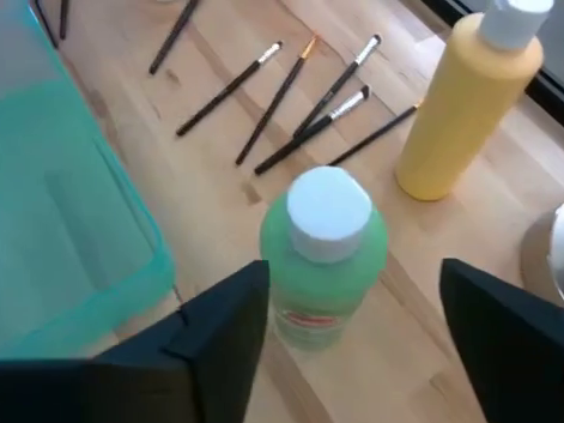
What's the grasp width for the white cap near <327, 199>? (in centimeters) Somewhere near 2.5 centimetres.
